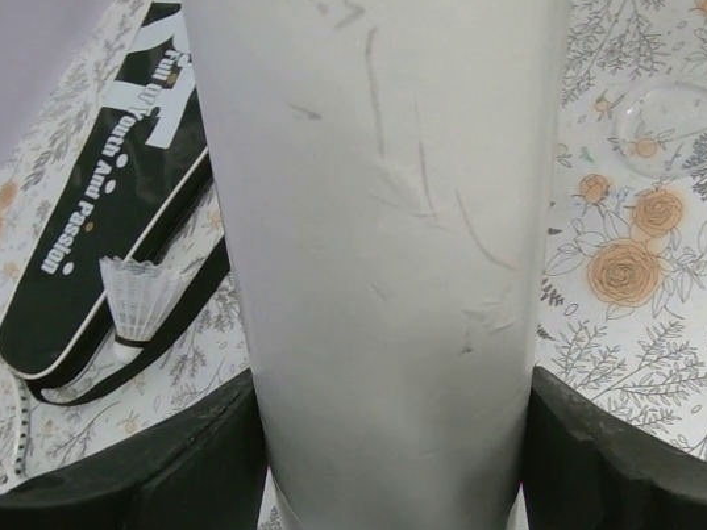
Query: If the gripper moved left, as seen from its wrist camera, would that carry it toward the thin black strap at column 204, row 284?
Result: yes
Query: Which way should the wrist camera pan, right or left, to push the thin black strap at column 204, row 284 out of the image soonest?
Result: right
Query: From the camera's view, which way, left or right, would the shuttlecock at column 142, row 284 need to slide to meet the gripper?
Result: right
